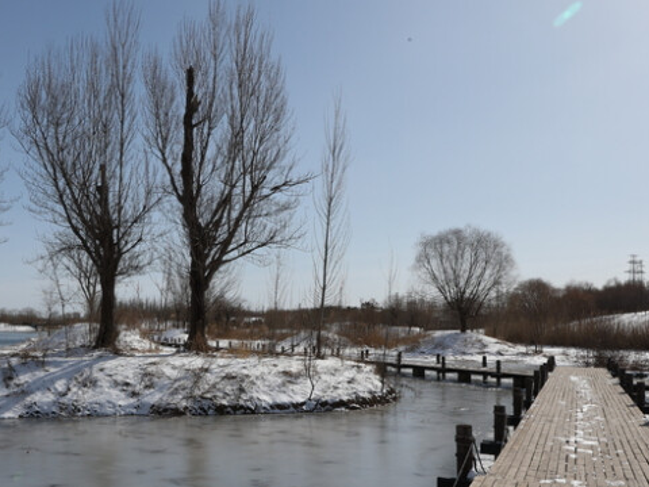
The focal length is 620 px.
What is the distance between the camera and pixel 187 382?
14.4 meters

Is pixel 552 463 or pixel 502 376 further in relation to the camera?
pixel 502 376

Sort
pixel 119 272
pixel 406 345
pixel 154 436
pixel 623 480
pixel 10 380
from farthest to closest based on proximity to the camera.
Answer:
pixel 406 345
pixel 119 272
pixel 10 380
pixel 154 436
pixel 623 480

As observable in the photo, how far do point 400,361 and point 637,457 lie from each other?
746 inches

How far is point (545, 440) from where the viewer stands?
8659 mm

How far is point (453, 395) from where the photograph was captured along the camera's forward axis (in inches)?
779

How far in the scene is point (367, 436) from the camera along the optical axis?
38.0ft

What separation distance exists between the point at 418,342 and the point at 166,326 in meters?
16.5

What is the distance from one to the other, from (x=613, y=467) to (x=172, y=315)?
34.2 meters

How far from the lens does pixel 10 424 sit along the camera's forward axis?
11545mm

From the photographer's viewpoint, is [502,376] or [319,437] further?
[502,376]

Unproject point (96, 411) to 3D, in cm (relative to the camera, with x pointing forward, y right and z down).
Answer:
(1301, -514, 380)

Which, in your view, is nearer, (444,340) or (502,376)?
(502,376)

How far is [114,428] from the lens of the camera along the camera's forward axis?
1155cm

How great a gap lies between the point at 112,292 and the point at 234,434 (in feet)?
25.5

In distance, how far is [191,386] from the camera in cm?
1427

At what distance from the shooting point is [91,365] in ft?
47.5

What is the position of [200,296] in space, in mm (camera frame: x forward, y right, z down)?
(18176, -3801, 1674)

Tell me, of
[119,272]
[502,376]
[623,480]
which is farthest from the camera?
[502,376]

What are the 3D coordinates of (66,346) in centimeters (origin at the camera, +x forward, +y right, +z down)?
(1637, -728, 294)

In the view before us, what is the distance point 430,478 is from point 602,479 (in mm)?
2624

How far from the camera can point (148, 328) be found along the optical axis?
23.9 metres

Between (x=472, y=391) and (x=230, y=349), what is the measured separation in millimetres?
8601
